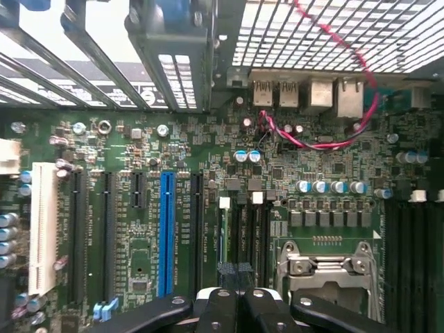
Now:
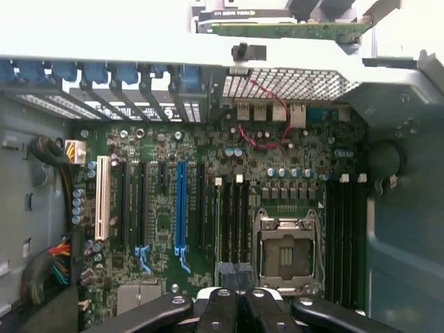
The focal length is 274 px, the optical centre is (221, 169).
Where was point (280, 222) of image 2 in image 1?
[318, 262]
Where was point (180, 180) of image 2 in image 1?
[166, 199]
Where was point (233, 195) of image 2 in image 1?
[247, 222]
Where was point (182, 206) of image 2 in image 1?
[168, 238]
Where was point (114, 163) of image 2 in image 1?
[61, 173]
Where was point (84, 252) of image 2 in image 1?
[13, 315]
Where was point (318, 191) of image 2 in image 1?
[374, 214]
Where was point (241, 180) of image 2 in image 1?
[260, 201]
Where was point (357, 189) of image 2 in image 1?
[432, 211]
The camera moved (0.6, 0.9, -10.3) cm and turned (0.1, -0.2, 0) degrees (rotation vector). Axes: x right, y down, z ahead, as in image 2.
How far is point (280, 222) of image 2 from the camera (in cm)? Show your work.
In image 1: (318, 262)
Lens distortion: small
Corrected for the turn = (318, 262) rotated by (-0.1, 0.2, 0) degrees = (319, 263)
Parallax in y = 263 - 222 = 41 px
Pixels from centre = 263 - 169 = 94 px
Depth = (focal length * move down - pixels from centre * move ahead) / parallax = (274 * 0.9 - 94 * (-10.3)) / 41 = (246.6 - (-968.2)) / 41 = 1214.8 / 41 = 29.6 cm
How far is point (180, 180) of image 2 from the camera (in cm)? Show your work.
In image 1: (166, 199)
Lens distortion: small
Corrected for the turn = (166, 199) rotated by (-0.1, 0.2, 0) degrees = (167, 199)
Parallax in y = 199 - 180 = 19 px
Pixels from centre = 199 - 169 = 30 px
Depth = (focal length * move down - pixels from centre * move ahead) / parallax = (274 * 0.9 - 30 * (-10.3)) / 19 = (246.6 - (-309)) / 19 = 555.6 / 19 = 29.2 cm
